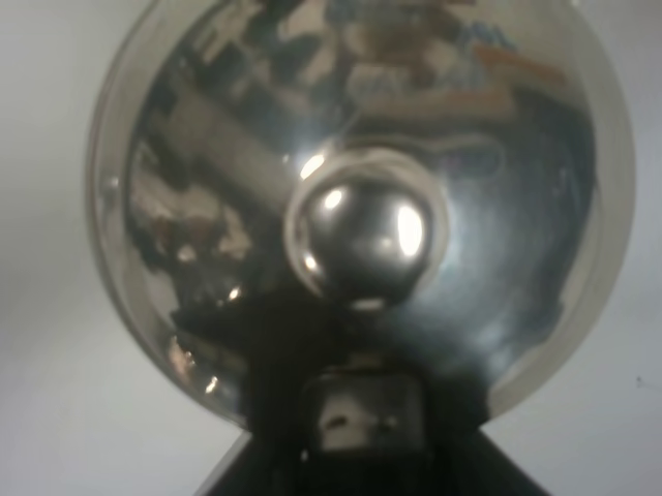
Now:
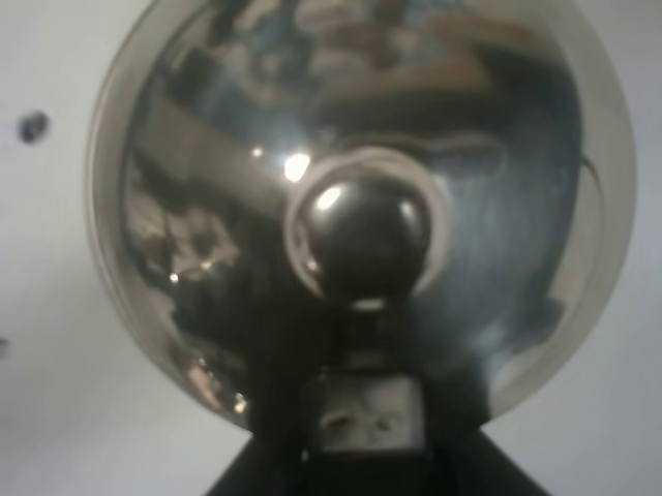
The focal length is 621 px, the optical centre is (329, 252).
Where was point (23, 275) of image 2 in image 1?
out of view
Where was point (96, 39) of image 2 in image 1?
[34, 21]
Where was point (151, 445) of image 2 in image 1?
[48, 454]
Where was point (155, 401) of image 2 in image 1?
[57, 411]
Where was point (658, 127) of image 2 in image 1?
[624, 184]
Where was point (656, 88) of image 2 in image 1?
[628, 143]
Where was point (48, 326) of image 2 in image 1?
out of view
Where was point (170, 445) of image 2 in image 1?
[69, 453]
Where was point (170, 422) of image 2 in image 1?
[71, 431]
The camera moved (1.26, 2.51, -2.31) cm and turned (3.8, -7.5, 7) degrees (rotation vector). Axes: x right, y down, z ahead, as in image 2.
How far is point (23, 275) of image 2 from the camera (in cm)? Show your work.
Match in image 1: out of view, so can't triangulate
Estimated depth ≈ 21.3 cm
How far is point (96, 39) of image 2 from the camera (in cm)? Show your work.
Match in image 1: (34, 21)
Lens distortion: small
Corrected for the turn = (34, 21) rotated by (-3.8, 7.5, -7) degrees = (112, 107)
Disparity in y = 107 − 39 = 68 px
Pixels from centre = 107 − 252 = -145 px
Depth = (focal length × move down − pixels from centre × move ahead) / disparity = (621 × 2.51 − (-145) × (-2.31)) / 68 = (1558.71 − 334.95) / 68 = 1223.76 / 68 = 18.0 cm
